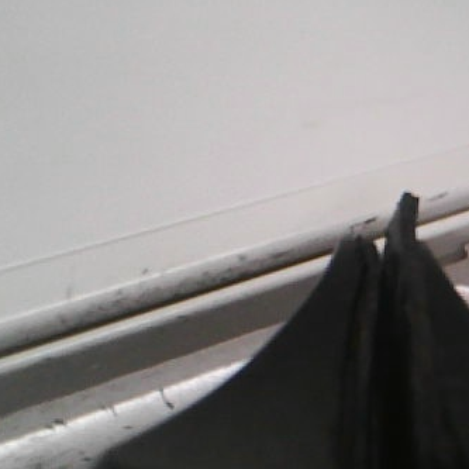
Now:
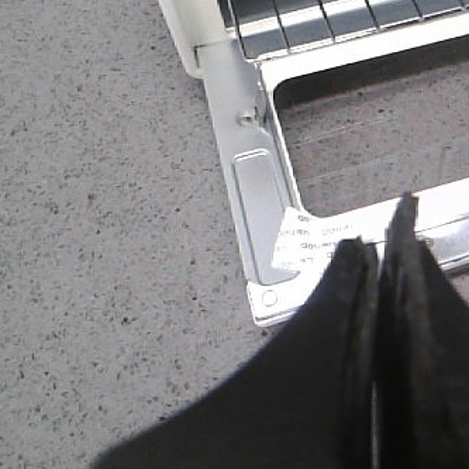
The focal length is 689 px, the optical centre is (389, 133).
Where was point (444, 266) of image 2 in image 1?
out of view
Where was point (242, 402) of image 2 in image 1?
on the gripper
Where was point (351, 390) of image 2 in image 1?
on the gripper
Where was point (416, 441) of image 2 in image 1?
on the gripper
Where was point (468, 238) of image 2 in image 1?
out of view
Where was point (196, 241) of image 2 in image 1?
out of view
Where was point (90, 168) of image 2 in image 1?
out of view
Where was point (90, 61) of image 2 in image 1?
out of view
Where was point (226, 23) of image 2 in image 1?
out of view
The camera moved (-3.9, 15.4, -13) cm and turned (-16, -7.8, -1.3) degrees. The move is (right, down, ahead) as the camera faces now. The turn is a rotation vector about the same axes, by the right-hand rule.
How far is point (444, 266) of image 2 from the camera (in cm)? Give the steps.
In image 1: out of view, so can't triangulate
Estimated depth ≈ 31.7 cm
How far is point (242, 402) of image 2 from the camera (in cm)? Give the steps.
In image 1: it moves with the camera, so can't triangulate
Estimated depth ≈ 6.8 cm
